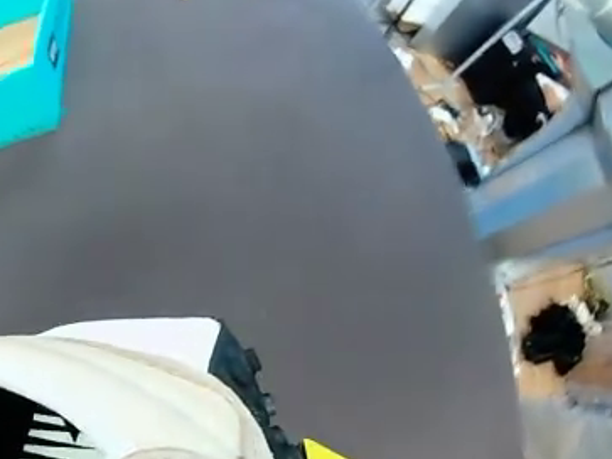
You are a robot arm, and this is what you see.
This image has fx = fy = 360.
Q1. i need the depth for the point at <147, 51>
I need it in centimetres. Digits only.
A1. 51.7

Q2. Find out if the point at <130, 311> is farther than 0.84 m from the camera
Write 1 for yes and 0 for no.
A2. 0

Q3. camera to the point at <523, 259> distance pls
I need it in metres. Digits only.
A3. 0.862

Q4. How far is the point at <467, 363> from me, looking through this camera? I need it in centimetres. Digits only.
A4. 50.2

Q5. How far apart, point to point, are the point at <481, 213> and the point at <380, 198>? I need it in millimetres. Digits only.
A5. 515

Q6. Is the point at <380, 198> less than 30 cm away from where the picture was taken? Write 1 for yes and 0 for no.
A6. 0

